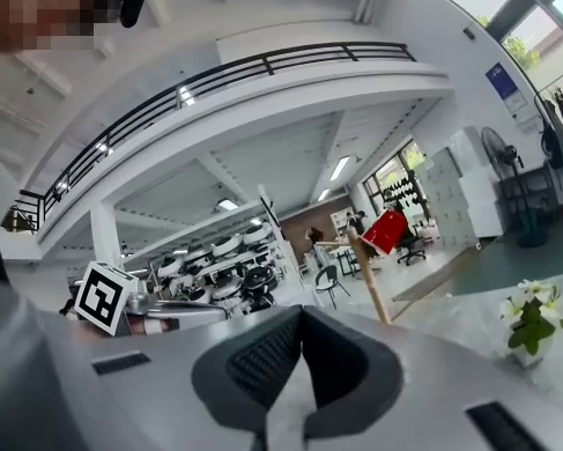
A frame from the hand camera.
**Tell me how far into the scene point (434, 235) sits, measured from the camera.**
Roughly 3.13 m.

**distance camera point (378, 236)**
Roughly 0.29 m.

**Give me the direct distance from point (426, 132) to point (358, 293).**
Roughly 3.53 m.

**I'd like the distance from the camera to point (435, 180).**
Roughly 2.36 m.

**Depth to point (358, 293), please.**
Roughly 3.01 m.

**Which of these is closer to the viewer: point (197, 73) or point (426, 132)?**
Point (197, 73).

**distance from camera to point (428, 228)?**
Roughly 3.37 m.

